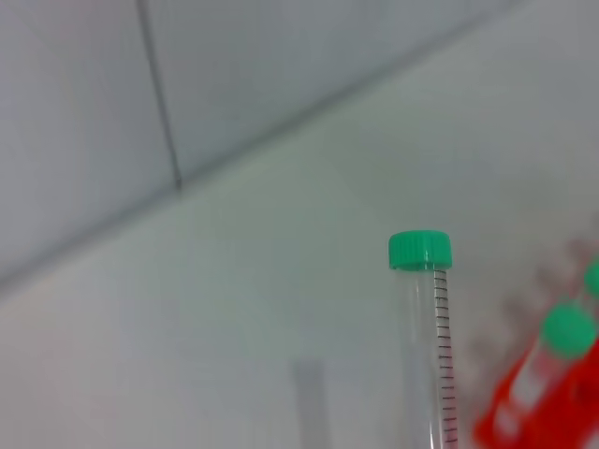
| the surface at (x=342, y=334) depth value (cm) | 37.2 |
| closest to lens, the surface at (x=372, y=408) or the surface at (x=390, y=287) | surface at (x=372, y=408) |
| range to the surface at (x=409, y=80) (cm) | 54.3 |
